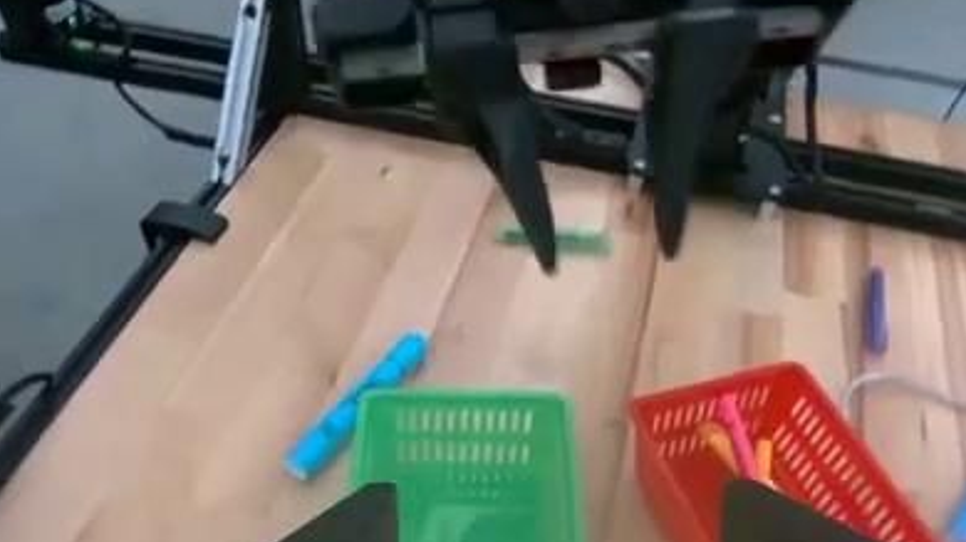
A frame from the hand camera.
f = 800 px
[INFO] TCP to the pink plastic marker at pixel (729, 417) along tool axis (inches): 12.5
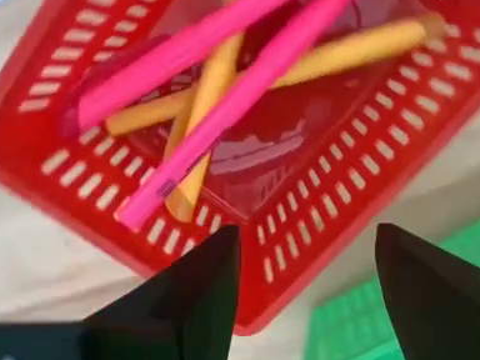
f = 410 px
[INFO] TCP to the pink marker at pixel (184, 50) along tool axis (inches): 2.0
